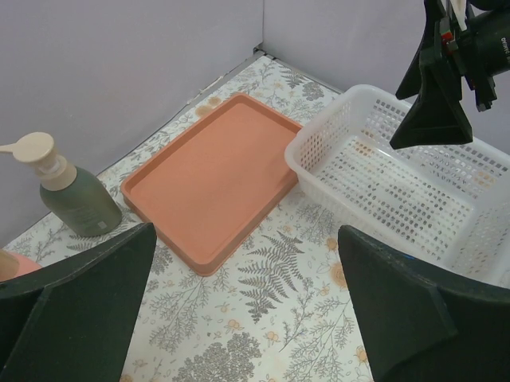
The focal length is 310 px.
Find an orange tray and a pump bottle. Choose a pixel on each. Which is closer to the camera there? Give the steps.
Orange tray: at (208, 183), depth ≈ 58.4 cm
Pump bottle: at (76, 200), depth ≈ 44.6 cm
Comparison: 44.6 < 58.4
Closer to the camera: pump bottle
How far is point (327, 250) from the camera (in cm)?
53.2
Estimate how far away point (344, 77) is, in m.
0.764
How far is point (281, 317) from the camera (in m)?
0.473
